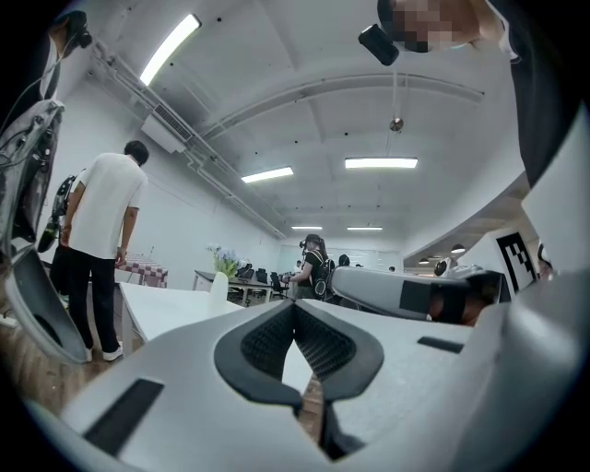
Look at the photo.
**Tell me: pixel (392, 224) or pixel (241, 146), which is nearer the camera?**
pixel (241, 146)

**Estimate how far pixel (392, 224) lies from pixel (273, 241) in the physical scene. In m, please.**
5.31

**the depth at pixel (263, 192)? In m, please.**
4.72

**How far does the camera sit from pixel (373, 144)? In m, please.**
2.30

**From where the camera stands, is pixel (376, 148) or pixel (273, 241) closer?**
pixel (376, 148)

